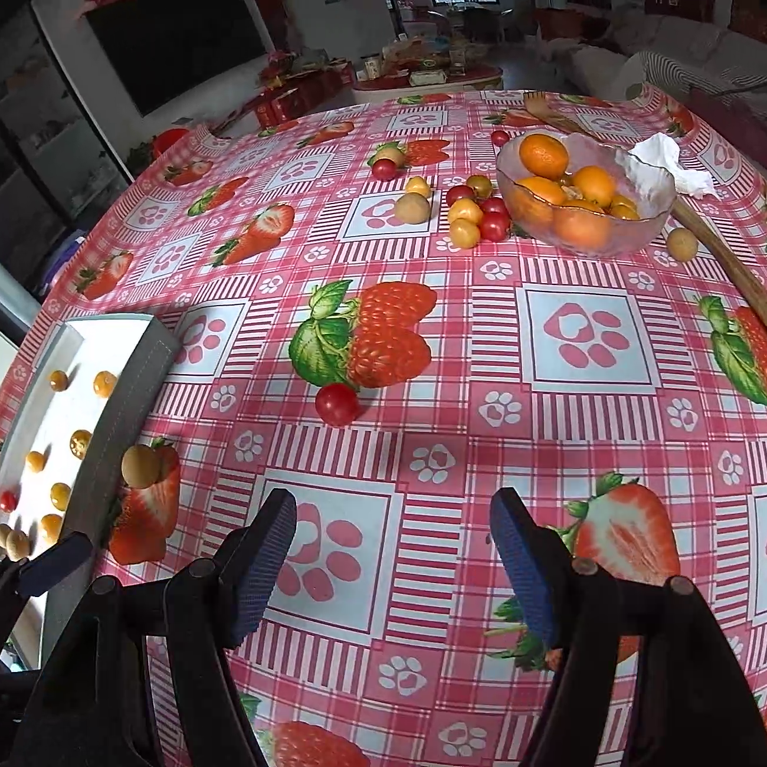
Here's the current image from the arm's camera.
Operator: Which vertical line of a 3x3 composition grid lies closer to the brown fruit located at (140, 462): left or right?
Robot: left
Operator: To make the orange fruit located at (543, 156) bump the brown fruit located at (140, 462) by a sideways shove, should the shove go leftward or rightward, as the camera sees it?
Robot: leftward
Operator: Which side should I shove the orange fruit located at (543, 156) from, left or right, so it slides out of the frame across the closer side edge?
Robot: left
